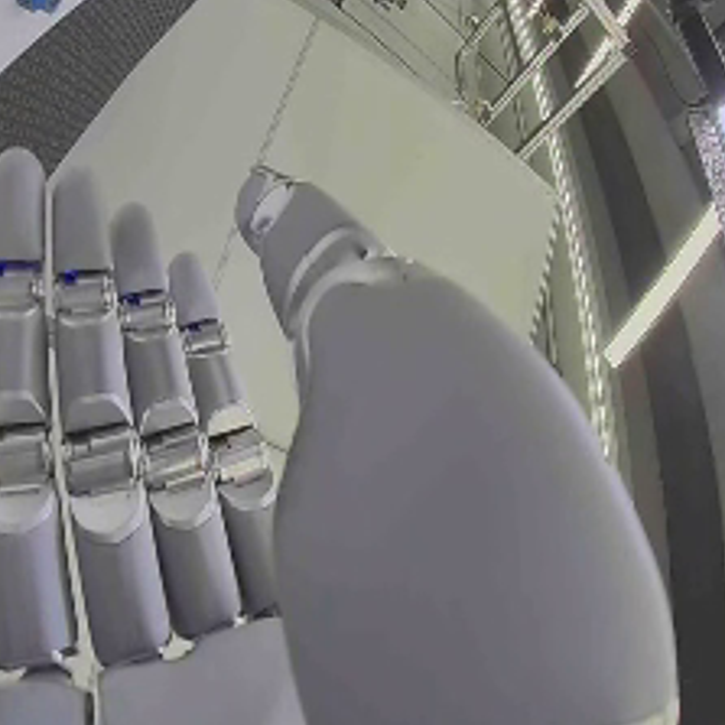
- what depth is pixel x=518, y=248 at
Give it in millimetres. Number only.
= 1453
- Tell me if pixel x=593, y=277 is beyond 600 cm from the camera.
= Nope
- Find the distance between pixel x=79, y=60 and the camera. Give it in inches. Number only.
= 10.1
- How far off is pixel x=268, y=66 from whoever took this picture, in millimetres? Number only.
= 1029
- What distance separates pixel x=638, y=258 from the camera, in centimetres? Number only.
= 253.3
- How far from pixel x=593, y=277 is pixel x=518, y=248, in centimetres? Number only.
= 142.1
